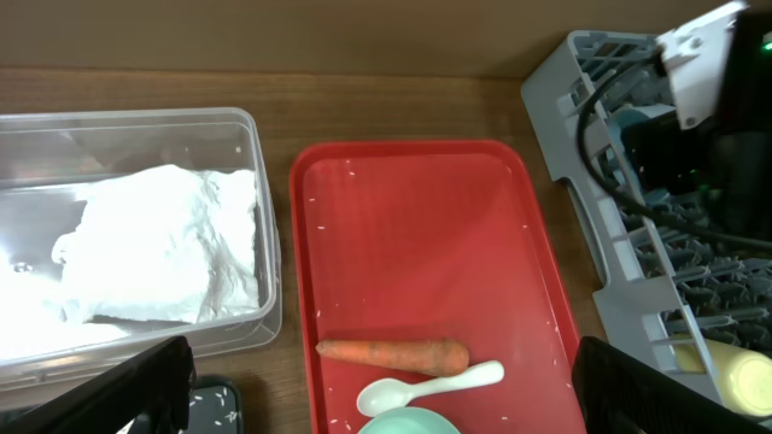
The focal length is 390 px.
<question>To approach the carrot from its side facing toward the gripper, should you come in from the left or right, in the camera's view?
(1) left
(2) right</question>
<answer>(1)</answer>
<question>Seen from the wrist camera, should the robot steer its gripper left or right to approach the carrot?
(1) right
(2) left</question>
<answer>(1)</answer>
